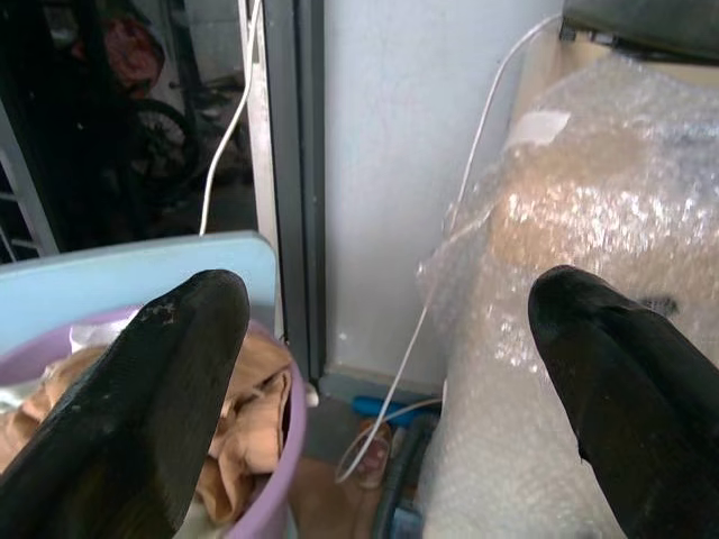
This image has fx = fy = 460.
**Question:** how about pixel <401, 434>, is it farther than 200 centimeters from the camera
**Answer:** no

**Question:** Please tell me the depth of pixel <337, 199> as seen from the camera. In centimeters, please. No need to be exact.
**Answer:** 89 centimeters

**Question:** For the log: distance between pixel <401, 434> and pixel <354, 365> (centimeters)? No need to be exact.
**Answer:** 19 centimeters

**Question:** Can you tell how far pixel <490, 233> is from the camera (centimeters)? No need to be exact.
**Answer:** 28 centimeters

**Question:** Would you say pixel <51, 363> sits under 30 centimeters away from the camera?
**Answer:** no

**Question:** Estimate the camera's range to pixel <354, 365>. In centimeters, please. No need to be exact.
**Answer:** 108 centimeters

